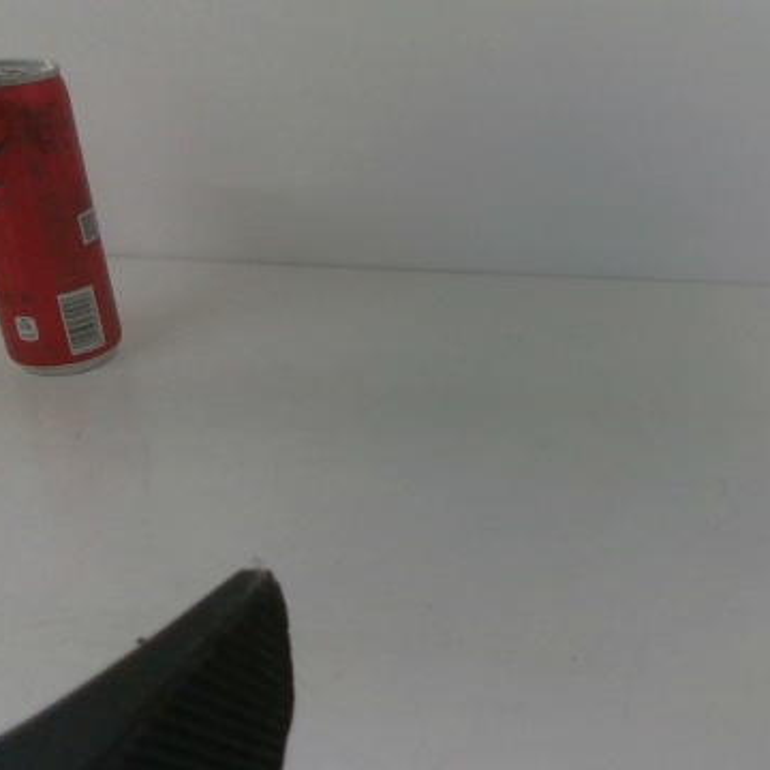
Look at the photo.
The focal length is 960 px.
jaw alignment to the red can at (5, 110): left by 24.8 cm, up by 3.9 cm
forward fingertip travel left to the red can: 35.3 cm
